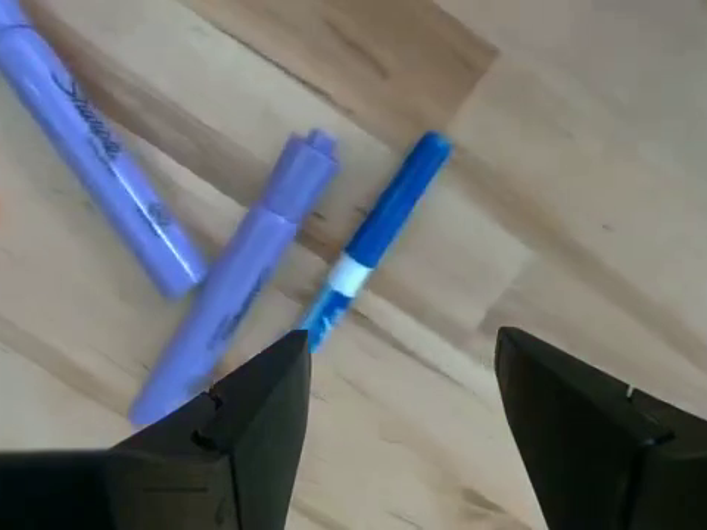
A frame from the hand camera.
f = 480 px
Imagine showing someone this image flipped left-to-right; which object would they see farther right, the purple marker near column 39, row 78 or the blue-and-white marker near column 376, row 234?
the purple marker
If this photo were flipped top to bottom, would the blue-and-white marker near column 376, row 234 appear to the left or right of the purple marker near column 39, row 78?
right
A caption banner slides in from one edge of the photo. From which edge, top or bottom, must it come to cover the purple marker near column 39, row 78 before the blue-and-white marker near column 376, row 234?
top
